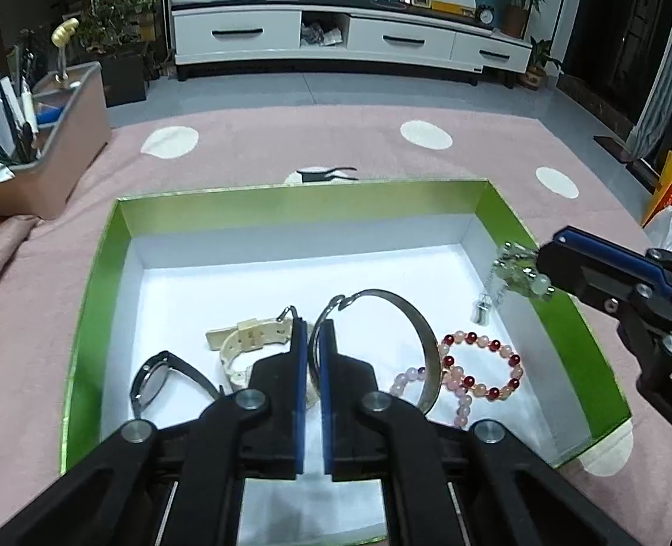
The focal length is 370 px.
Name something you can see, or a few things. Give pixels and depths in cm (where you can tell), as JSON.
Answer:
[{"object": "silver bangle", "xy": [421, 334]}, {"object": "black watch", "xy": [159, 382], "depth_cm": 19.5}, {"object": "green box", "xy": [96, 287], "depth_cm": 16.6}, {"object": "cream watch", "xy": [245, 344], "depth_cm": 21.9}, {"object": "pink organizer", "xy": [72, 144], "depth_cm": 28.7}, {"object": "white cabinet", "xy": [345, 34], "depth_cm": 151.6}]

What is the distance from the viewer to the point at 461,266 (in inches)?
11.75

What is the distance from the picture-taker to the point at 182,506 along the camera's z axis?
50mm

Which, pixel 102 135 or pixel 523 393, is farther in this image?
pixel 102 135

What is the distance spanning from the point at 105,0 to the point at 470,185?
6.169 ft

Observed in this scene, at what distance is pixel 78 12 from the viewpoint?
6.872ft

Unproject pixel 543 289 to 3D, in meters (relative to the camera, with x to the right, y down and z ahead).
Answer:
(0.089, 0.009, 0.138)

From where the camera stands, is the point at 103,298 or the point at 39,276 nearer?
the point at 103,298

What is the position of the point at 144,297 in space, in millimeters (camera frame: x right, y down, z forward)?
(-139, 21, 241)

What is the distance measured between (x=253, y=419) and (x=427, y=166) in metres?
0.377

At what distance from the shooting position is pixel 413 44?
1.586 metres

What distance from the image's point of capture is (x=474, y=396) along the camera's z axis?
22.3 centimetres

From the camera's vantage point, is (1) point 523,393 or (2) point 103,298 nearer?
(2) point 103,298

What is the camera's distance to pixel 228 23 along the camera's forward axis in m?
1.307

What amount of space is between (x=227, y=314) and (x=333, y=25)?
1806 mm

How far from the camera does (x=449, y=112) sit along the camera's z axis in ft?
1.656

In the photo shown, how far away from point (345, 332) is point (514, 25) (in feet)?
7.942

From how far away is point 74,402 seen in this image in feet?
0.411
